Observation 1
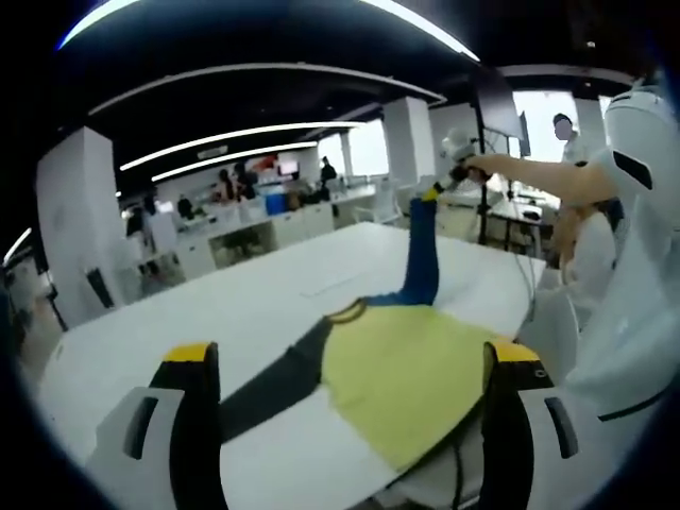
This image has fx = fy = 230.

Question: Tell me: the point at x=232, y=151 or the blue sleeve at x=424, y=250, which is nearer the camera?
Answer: The blue sleeve at x=424, y=250

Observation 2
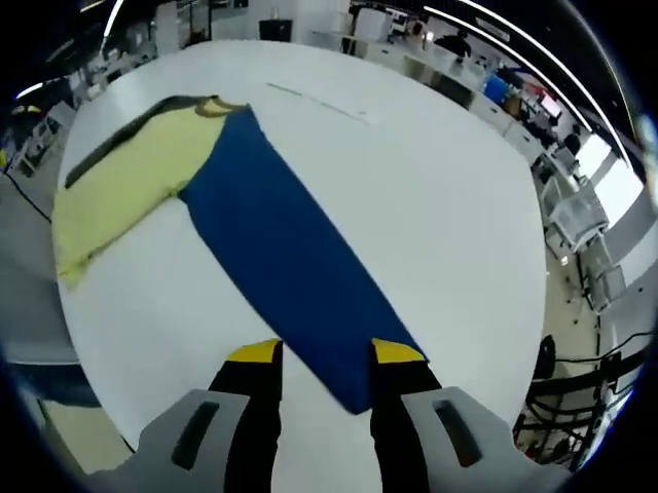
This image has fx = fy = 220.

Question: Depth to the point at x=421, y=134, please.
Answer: Approx. 1.2 ft

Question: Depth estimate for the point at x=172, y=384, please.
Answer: Approx. 0.4 ft

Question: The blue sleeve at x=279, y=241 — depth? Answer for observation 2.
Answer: Approx. 0.7 ft

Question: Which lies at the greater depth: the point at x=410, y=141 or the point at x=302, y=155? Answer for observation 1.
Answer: The point at x=302, y=155

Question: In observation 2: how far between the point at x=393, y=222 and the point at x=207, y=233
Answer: Approx. 0.7 ft

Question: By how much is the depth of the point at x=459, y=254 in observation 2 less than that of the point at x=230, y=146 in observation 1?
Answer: 16.2 ft

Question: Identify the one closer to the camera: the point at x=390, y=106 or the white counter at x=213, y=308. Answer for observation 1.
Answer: The white counter at x=213, y=308

